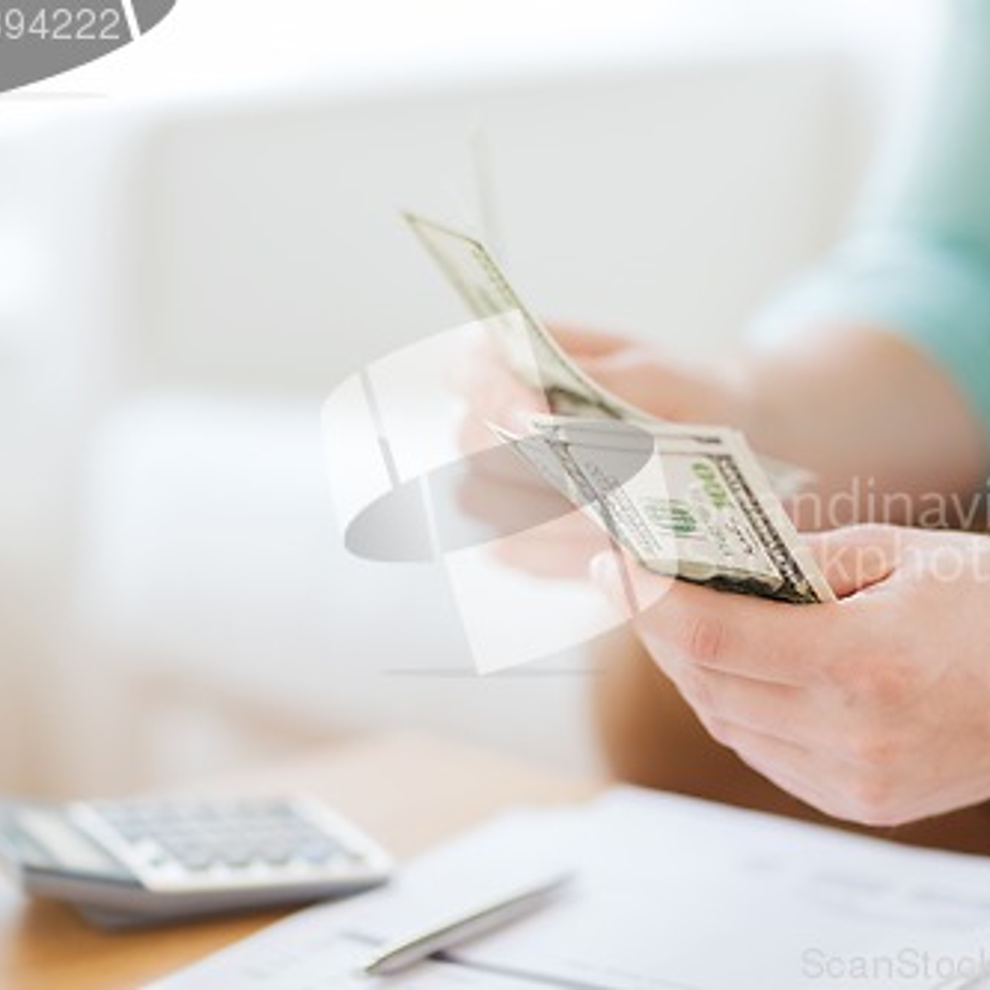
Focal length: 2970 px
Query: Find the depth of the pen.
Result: Roughly 1.061 m.
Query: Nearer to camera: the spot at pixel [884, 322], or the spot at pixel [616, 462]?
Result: The spot at pixel [616, 462].
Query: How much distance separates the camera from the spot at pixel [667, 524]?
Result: Roughly 0.971 m.
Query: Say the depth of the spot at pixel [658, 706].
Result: Roughly 1.271 m.
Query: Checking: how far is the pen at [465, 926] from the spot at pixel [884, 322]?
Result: Roughly 0.442 m.
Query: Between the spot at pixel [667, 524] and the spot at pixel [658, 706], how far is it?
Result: Roughly 0.311 m.
